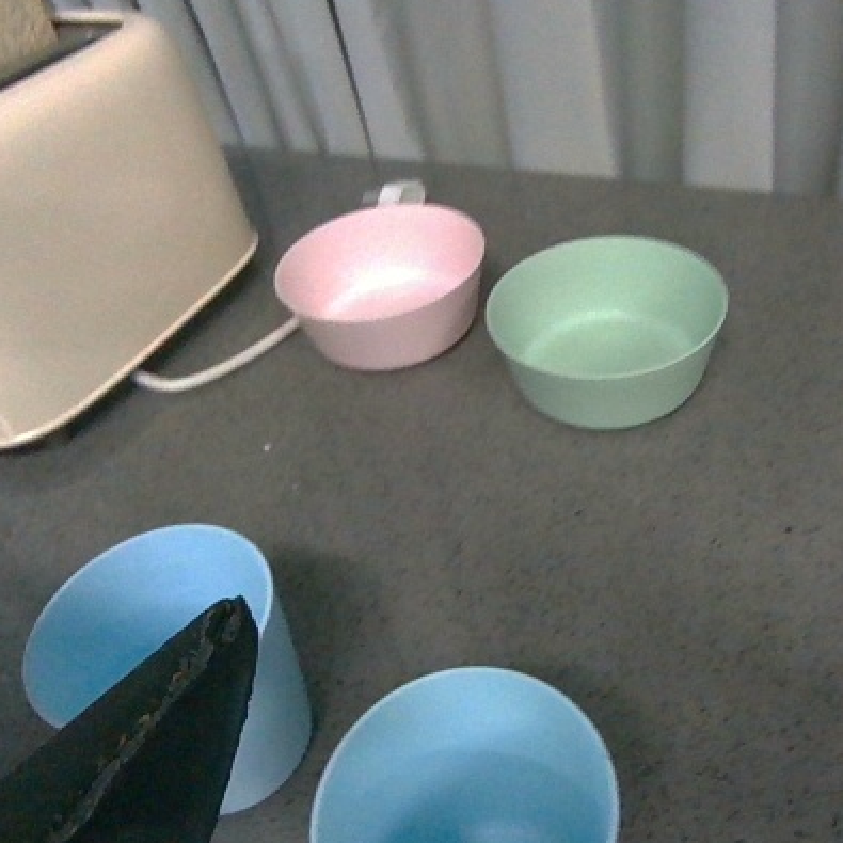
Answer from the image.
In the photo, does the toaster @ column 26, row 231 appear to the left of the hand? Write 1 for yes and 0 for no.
1
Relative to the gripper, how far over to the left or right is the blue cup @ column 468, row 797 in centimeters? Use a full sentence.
The side-to-side move that centers the gripper on the blue cup @ column 468, row 797 is 2.0 cm to the left.
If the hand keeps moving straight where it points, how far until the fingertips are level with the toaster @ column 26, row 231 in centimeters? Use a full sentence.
Projected onto the approach axis, the distance from the fingertips to the toaster @ column 26, row 231 comes to 32.2 cm.
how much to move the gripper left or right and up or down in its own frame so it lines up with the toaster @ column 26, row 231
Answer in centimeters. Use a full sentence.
The in-plane displacement from the gripper axis to the toaster @ column 26, row 231 amounts to 24.0 cm to the left and 5.4 cm down.
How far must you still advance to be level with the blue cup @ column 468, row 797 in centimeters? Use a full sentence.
The along-axis distance from the fingertips to the blue cup @ column 468, row 797 works out to 9.1 cm.
